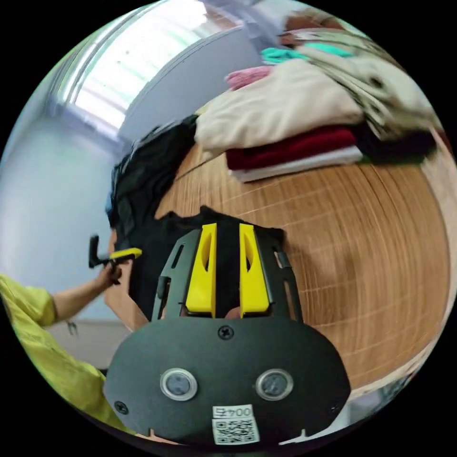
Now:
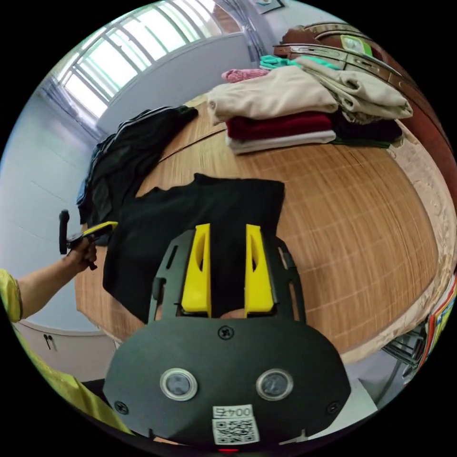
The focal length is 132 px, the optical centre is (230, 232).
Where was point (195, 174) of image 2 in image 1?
[201, 207]
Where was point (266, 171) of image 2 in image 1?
[272, 207]
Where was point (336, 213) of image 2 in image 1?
[343, 270]
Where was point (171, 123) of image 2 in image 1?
[182, 138]
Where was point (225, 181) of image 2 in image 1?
[228, 219]
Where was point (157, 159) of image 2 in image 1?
[172, 178]
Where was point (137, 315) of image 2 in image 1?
hidden
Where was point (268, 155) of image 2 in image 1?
[277, 184]
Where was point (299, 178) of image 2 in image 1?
[308, 219]
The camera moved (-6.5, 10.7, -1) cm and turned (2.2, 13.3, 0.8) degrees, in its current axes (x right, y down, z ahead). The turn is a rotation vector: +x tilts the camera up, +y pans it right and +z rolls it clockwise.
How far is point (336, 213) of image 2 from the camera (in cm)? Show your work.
In image 1: (343, 270)
Lens distortion: too large to triangulate
Estimated depth: about 21.6 cm
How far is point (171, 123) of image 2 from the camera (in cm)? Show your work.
In image 1: (182, 138)
Lens distortion: too large to triangulate
Estimated depth: about 51.0 cm
